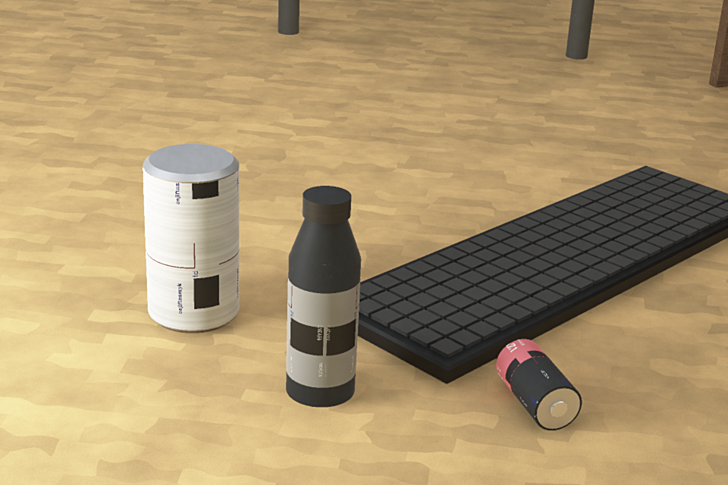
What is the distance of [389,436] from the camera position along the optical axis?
0.746 metres

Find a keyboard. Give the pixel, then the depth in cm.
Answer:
(538, 270), 93.2 cm

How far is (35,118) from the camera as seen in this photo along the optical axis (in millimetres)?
1241

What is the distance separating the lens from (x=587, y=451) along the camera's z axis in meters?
0.741

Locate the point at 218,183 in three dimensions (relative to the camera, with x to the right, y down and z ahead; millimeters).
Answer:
(-98, -40, 806)

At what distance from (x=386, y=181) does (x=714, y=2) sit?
0.952m

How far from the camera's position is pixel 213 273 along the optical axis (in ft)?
2.731

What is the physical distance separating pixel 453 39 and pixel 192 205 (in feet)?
2.826

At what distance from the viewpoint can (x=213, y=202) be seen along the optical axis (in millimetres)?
810

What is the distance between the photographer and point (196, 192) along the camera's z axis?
2.630 ft

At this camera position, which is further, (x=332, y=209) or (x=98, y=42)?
(x=98, y=42)

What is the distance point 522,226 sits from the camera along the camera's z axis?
3.306 ft

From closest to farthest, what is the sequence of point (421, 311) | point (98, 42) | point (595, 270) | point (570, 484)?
point (570, 484) → point (421, 311) → point (595, 270) → point (98, 42)

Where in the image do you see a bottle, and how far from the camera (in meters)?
[323, 301], 0.739 meters

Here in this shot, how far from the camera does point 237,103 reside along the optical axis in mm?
1315

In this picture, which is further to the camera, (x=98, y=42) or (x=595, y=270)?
(x=98, y=42)

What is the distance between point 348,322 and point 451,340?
10.5 cm

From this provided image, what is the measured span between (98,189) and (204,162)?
0.291 m

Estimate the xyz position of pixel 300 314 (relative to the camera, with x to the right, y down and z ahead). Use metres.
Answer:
(-0.040, 0.045, 0.748)
